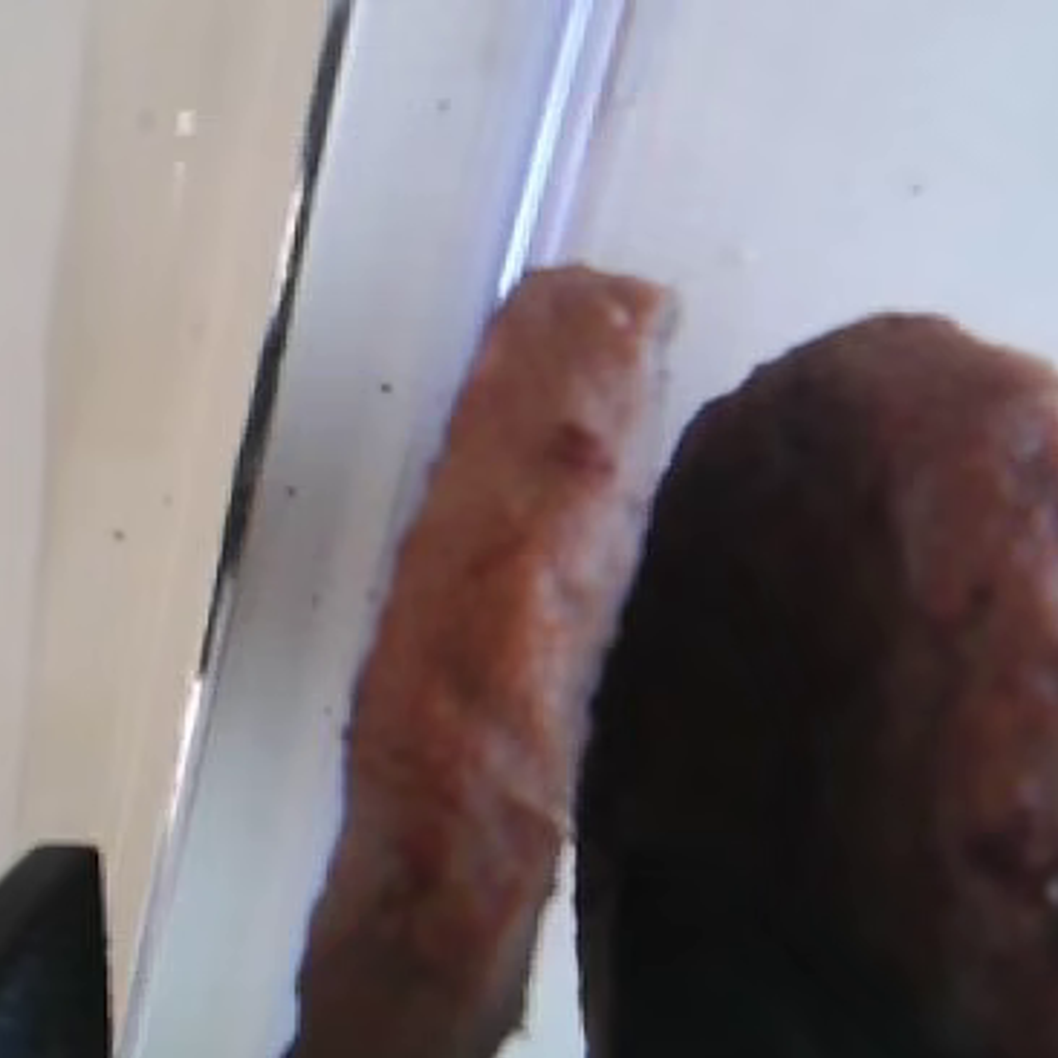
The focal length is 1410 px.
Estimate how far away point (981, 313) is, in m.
0.17
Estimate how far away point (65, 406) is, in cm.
17.0
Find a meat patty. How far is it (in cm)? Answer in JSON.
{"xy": [515, 562], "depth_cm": 9.5}
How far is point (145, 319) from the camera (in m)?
0.17
